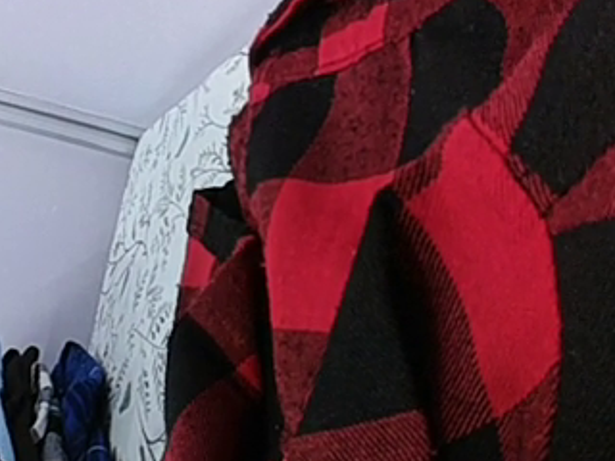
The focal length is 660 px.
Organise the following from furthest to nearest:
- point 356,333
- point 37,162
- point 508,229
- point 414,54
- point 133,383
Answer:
point 37,162
point 133,383
point 414,54
point 356,333
point 508,229

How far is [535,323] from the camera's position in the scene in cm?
9.1

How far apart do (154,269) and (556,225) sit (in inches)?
13.12

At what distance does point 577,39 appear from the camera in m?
0.095

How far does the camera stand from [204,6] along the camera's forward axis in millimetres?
330

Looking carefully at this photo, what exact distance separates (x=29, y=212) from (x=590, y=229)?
63.3 centimetres

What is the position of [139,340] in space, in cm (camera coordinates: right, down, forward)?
(-10.4, 6.8, 39.1)

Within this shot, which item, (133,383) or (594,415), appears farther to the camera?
(133,383)

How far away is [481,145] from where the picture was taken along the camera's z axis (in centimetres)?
11.2

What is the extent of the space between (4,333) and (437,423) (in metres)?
0.610

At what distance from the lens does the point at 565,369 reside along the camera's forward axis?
0.083m

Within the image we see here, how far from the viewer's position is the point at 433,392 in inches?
4.20

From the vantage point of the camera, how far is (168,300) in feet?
1.140

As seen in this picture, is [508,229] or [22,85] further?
[22,85]

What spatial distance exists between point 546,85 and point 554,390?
48 mm

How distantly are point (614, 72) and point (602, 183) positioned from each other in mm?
17

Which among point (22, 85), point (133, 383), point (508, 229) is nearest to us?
point (508, 229)

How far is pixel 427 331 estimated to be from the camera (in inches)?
4.45

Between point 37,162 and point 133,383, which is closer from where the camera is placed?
point 133,383

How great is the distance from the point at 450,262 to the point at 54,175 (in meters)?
0.606

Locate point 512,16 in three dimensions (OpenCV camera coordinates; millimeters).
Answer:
(40, -42, 121)

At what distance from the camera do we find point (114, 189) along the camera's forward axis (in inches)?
26.37

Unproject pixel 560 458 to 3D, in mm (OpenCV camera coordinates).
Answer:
(34, 30, 79)
